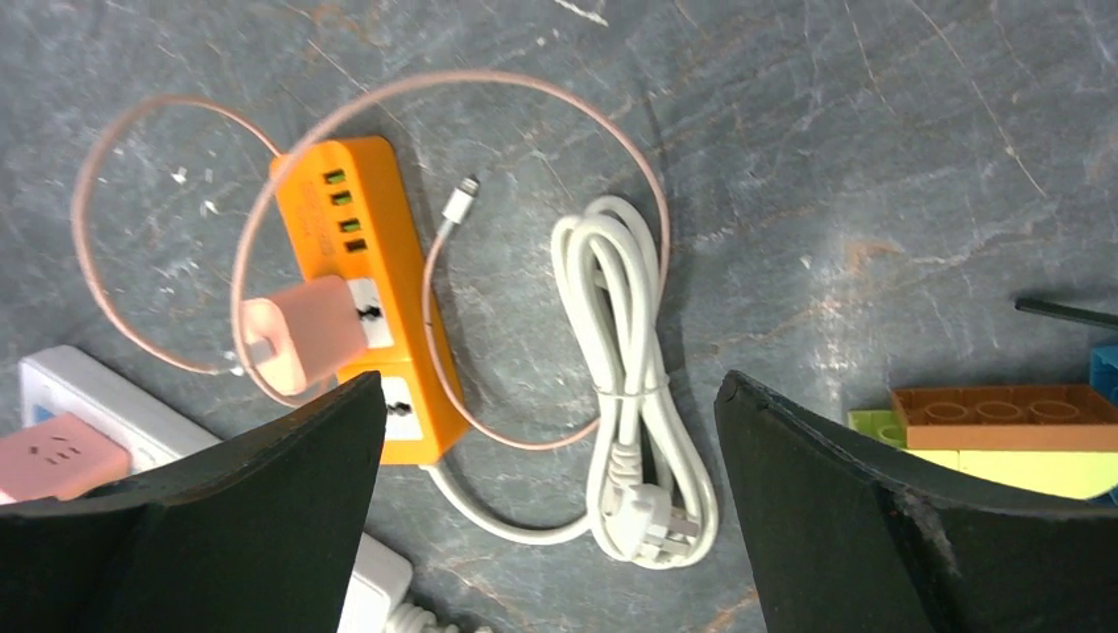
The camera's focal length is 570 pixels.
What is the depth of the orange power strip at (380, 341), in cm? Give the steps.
Physical span ≈ 15.7 cm
Edges: (326, 141), (414, 463)
Span in the image = √((414 − 326)² + (463 − 141)²) = 334 px
Depth = focal length × physical span ÷ span in the image = 570 × 15.7 ÷ 334 = 26.8 cm
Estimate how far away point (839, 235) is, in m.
0.219
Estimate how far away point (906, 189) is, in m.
0.207
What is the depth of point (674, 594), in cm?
29.8
